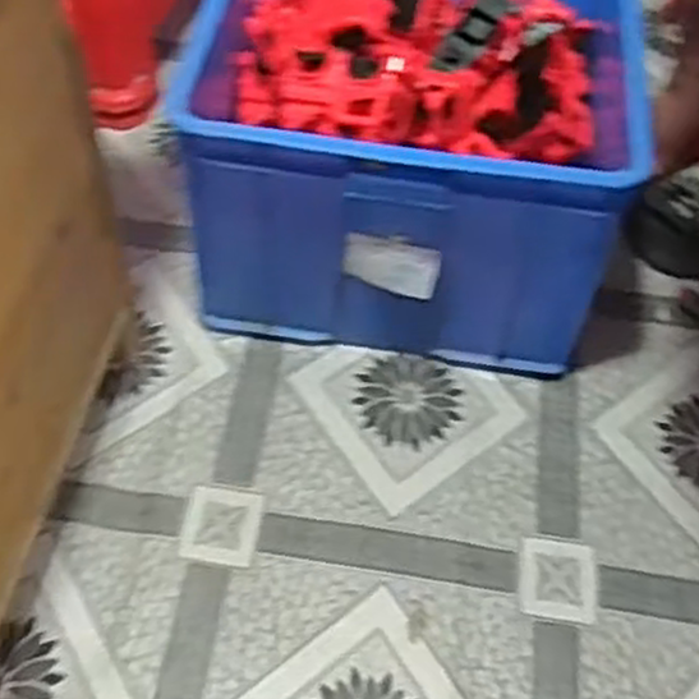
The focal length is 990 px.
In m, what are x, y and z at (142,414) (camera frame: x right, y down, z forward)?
(-0.242, 0.075, 1.157)

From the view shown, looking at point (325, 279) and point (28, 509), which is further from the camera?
point (325, 279)

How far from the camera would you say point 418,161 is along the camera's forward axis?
3.303ft

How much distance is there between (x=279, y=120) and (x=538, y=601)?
0.597 m

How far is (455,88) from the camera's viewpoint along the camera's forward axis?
108.3cm

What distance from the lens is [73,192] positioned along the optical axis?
945mm

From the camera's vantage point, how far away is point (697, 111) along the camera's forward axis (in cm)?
132.7

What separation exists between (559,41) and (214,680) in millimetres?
830

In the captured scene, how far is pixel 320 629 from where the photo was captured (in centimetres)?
101.3

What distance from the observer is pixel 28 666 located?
98.5cm

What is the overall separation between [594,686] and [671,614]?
0.132 m

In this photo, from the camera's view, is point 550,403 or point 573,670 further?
point 550,403

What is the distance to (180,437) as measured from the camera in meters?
1.135

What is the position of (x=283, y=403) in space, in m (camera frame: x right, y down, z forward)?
(-0.078, 0.062, 1.167)

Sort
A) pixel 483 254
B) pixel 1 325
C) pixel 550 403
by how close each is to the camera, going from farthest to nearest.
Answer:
pixel 550 403, pixel 483 254, pixel 1 325

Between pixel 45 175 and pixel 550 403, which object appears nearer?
pixel 45 175

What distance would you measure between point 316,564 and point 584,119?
612mm

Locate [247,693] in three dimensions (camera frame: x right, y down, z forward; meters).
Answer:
(-0.098, 0.329, 0.971)

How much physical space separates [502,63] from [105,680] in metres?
0.831

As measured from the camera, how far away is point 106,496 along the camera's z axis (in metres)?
1.092

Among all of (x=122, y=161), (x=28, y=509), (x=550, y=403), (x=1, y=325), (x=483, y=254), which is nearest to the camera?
(x=1, y=325)

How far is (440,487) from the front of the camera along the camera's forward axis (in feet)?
3.664

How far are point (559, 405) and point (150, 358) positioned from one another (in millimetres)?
497
